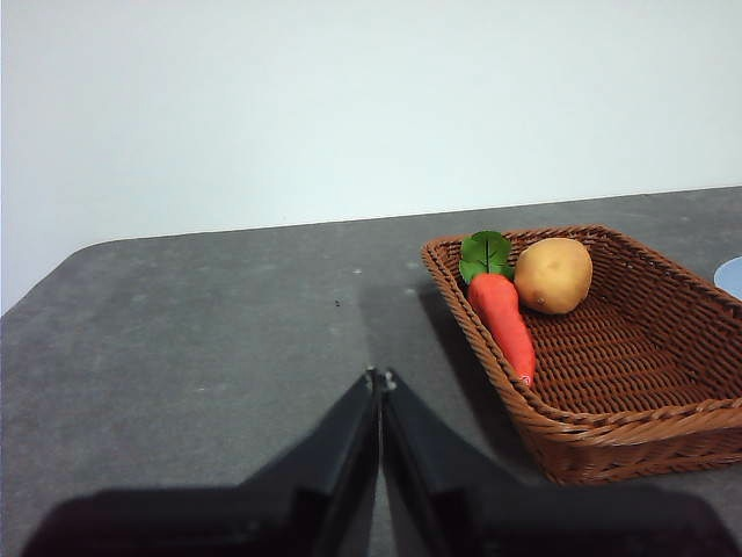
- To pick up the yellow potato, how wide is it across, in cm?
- 6.4 cm
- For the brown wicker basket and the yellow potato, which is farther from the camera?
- the yellow potato
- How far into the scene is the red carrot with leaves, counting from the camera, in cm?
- 43.2 cm
